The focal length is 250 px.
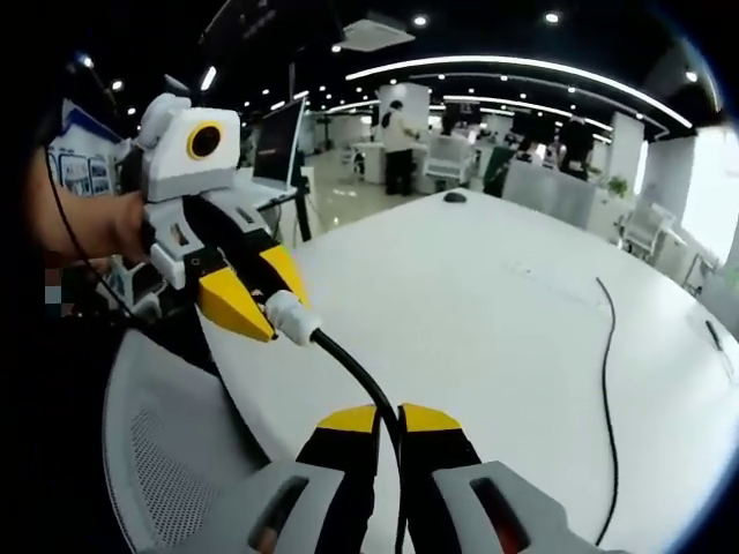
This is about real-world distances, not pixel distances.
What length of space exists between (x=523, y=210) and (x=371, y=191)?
3.297 m

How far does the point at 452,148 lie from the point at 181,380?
3.027 metres

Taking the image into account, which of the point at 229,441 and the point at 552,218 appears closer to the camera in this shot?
the point at 229,441

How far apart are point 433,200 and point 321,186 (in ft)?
12.414

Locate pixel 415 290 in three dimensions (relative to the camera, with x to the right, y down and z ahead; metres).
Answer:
(0.065, 0.007, 0.456)

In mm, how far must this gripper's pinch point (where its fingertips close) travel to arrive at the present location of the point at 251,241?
128

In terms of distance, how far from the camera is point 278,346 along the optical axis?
0.347 metres

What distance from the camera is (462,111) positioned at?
2617 mm

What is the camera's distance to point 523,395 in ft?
0.863

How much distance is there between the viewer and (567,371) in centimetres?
28.0

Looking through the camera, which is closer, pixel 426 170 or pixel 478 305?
pixel 478 305

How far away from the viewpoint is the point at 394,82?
4382 millimetres

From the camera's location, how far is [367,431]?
77 mm

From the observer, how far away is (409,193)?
3.517 meters

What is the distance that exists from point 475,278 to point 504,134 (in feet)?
20.598

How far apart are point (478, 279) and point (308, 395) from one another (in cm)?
38.6

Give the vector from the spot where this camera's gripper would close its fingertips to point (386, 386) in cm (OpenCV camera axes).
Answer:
(0.3, 6.6, 17.0)

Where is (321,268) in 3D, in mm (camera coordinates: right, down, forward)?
(-129, -40, 524)

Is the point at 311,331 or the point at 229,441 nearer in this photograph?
the point at 311,331

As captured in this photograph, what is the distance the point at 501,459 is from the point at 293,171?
804 millimetres

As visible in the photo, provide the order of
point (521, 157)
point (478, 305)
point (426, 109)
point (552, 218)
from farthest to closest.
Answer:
point (426, 109) → point (521, 157) → point (552, 218) → point (478, 305)

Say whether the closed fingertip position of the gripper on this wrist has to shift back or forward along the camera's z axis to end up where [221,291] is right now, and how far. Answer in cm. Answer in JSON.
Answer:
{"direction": "back", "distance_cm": 1.9}

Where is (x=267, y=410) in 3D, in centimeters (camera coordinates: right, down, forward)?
(-14.5, 15.8, 26.0)

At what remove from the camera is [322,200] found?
3.557m

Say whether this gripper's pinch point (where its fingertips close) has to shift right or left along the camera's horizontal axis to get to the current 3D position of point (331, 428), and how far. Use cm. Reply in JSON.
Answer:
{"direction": "left", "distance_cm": 2.2}

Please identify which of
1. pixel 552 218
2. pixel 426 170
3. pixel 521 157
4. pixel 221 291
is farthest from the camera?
pixel 426 170

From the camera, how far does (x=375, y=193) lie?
371.0 cm
